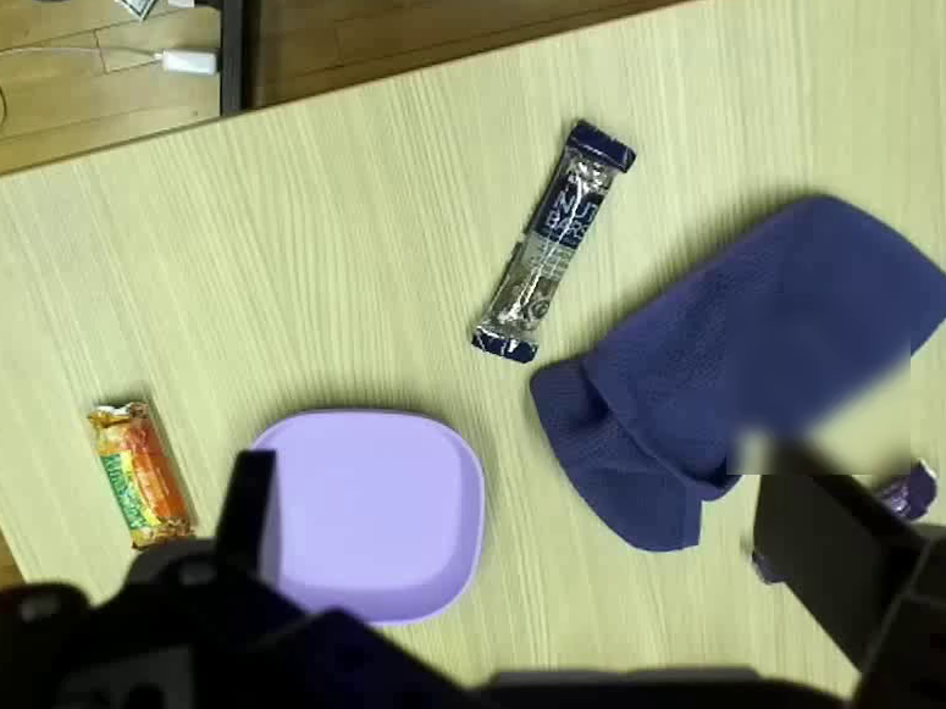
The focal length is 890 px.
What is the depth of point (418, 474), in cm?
68.1
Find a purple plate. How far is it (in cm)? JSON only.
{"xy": [370, 510], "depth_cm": 69.5}
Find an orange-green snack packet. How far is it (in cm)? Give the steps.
Location: (139, 478)
Opposite edges: (110, 483), (170, 461)
Size in pixels = √((170 − 110)² + (483 − 461)²) = 64 px
True size ≈ 4.6 cm
Distance from the camera = focal length × true size / size in pixels = 890 × 4.6 / 64 = 64.0 cm
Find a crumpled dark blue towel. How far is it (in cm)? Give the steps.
Location: (686, 365)
Opposite edges: (577, 491), (888, 225)
Size in pixels = √((888 − 577)² + (491 − 225)²) = 409 px
True size ≈ 27.5 cm
Distance from the camera = focal length × true size / size in pixels = 890 × 27.5 / 409 = 59.8 cm
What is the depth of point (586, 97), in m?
0.576
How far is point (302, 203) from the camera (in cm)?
60.3
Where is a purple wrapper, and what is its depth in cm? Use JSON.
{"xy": [911, 492], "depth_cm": 66.4}
